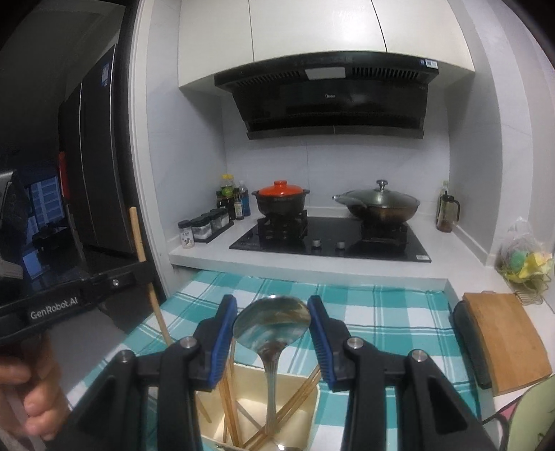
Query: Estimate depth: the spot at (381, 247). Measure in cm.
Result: 75.1 cm
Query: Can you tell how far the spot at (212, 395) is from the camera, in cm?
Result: 24.8 cm
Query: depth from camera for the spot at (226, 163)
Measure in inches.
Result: 50.2 in
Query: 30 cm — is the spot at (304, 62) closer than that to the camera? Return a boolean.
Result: false
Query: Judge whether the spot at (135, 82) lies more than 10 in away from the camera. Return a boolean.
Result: true
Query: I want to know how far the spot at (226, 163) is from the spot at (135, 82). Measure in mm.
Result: 761 mm
